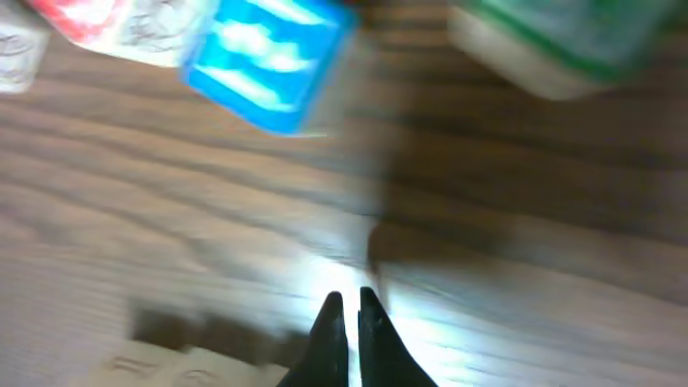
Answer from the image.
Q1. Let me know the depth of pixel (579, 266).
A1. That's 0.095 m.

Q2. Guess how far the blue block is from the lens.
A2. About 0.077 m.

